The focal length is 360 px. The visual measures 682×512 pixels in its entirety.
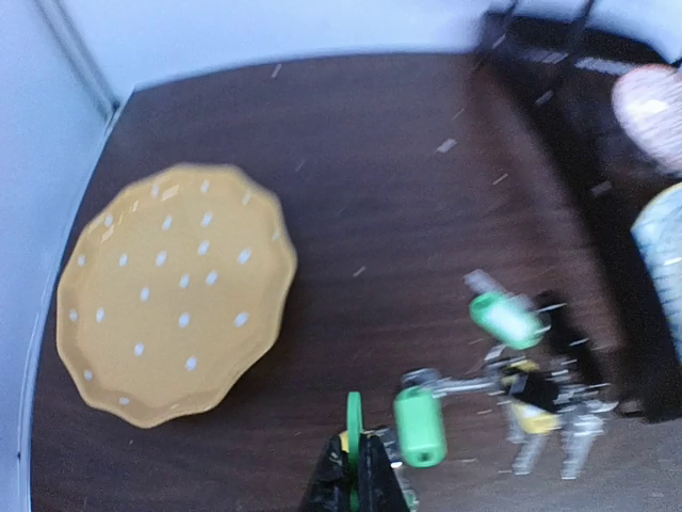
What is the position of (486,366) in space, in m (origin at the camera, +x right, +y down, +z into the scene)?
(0.084, 0.062, 0.207)

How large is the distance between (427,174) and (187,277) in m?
0.198

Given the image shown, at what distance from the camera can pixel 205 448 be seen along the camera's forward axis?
0.191m

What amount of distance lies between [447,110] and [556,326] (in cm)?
21.9

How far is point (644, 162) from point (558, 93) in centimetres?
14.8

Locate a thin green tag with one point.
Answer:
(354, 418)

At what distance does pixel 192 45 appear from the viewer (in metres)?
0.351

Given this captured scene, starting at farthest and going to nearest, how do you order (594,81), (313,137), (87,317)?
(594,81), (313,137), (87,317)

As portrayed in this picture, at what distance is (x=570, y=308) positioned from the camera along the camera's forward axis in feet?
0.722

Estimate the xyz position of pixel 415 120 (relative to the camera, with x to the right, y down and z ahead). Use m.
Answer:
(0.058, -0.134, 0.305)

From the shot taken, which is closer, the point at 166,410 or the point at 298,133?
the point at 166,410

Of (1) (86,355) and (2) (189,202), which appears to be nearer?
(1) (86,355)

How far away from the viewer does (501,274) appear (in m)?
0.234

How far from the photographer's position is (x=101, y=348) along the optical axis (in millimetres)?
206

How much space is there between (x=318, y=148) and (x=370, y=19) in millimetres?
196

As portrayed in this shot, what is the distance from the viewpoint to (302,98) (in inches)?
12.85

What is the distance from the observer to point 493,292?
0.228 m

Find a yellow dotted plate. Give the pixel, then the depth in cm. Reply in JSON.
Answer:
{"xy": [176, 288], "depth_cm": 22.7}

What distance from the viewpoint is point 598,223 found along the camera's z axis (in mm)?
203
